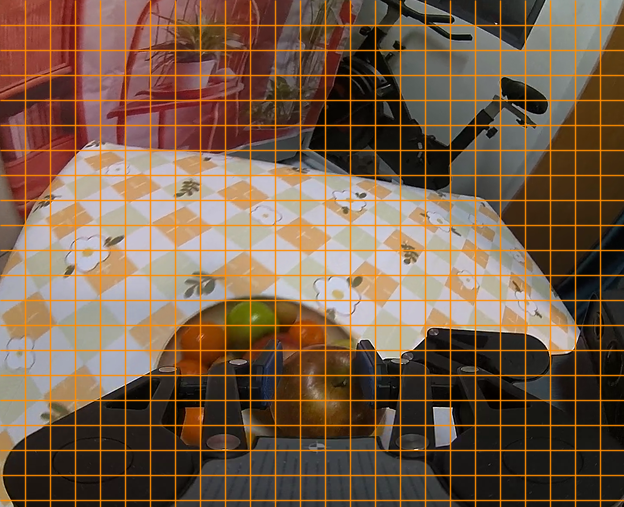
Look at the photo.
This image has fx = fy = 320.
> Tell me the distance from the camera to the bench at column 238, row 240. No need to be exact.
382 mm.
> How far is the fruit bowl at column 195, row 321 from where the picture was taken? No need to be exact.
262 mm.
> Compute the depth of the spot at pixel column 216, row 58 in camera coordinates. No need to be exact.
751 mm.
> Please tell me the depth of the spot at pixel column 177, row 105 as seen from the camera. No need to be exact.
762 mm.
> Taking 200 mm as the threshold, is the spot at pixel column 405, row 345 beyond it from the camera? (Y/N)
Y.
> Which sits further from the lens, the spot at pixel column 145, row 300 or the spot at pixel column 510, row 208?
The spot at pixel column 510, row 208.
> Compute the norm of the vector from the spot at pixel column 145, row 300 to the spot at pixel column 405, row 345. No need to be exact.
282 mm.
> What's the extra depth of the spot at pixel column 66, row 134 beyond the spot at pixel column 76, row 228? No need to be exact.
207 mm.
